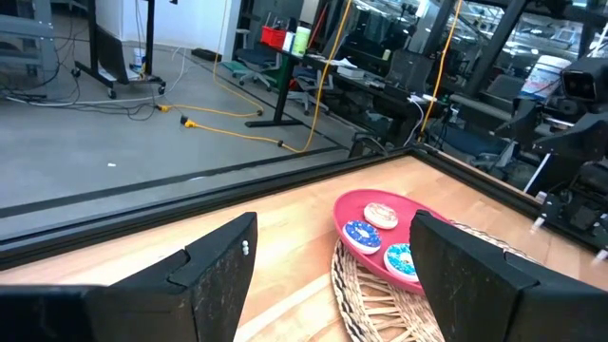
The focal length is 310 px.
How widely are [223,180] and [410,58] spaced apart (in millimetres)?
2170

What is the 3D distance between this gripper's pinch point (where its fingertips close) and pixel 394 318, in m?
0.247

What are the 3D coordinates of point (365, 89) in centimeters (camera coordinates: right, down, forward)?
(41.4, -59.8, 217.2)

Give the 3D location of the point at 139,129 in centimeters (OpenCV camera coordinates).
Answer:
(-129.3, -34.4, 235.7)

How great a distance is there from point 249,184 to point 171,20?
15.264ft

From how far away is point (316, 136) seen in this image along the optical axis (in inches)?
132.81

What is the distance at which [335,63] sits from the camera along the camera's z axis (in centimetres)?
239.5

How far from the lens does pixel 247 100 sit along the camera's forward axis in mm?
3760

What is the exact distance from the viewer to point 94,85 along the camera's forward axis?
2.831 metres

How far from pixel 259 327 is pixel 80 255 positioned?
0.565 ft

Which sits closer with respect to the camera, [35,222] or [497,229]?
[497,229]

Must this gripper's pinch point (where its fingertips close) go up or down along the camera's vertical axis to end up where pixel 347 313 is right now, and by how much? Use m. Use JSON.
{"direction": "down", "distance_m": 0.114}

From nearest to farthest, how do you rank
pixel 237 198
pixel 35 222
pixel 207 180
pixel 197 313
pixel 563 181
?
pixel 197 313 < pixel 237 198 < pixel 563 181 < pixel 35 222 < pixel 207 180

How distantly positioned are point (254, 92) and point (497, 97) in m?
3.493

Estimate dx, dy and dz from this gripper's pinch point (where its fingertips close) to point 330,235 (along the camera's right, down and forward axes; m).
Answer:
(0.020, 0.061, 0.293)

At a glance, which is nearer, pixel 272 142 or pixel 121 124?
pixel 121 124

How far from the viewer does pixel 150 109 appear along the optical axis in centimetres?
273.2

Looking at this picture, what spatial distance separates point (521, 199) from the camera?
0.679 m

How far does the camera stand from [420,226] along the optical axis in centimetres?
9.6

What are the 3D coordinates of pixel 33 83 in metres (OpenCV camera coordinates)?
(-2.223, -0.743, 2.475)

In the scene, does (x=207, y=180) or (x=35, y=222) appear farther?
(x=207, y=180)

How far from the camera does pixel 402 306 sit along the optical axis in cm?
32.1

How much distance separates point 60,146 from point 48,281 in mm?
2109

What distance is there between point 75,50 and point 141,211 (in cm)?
406.2

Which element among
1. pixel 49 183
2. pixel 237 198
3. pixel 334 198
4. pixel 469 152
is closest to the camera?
pixel 237 198

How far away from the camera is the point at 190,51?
4.638m

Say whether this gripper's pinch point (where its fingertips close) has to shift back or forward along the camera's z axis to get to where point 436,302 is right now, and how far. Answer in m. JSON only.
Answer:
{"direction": "back", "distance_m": 0.023}
